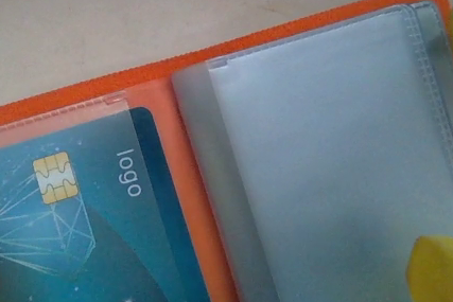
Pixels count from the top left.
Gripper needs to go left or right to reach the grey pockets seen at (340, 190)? To grasp the grey pockets seen at (340, 190), the jaws have to slide right.
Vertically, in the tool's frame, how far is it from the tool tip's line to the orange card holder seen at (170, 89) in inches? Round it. The end-effector-frame vertical offset from the gripper line to the orange card holder seen at (170, 89) comes out to 1 inch up.
